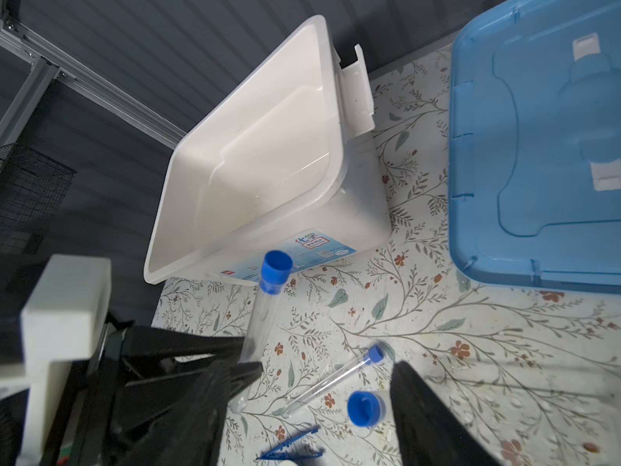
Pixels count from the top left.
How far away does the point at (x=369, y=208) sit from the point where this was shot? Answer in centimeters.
26.7 centimeters

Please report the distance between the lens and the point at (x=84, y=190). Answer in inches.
24.4 inches

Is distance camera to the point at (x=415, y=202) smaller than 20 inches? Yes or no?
yes

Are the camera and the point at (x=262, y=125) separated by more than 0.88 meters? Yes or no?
no

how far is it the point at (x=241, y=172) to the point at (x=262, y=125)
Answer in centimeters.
11.0 centimeters

